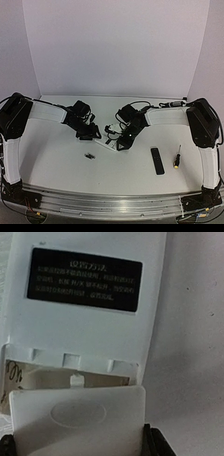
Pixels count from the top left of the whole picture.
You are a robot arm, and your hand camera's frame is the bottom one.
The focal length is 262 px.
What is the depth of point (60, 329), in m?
0.088
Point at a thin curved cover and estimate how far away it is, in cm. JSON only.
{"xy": [77, 424], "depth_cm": 8.8}
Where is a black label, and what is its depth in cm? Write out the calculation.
Position in the image: (85, 278)
Endpoints: (29, 272), (139, 286)
Size in pixels = sqrt((139 - 29)^2 + (286 - 272)^2) = 111 px
Actual size ≈ 3.7 cm
Distance from the camera = focal length * actual size / size in pixels = 262 * 3.7 / 111 = 8.7 cm
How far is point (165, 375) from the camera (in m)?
0.105
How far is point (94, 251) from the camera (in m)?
0.086
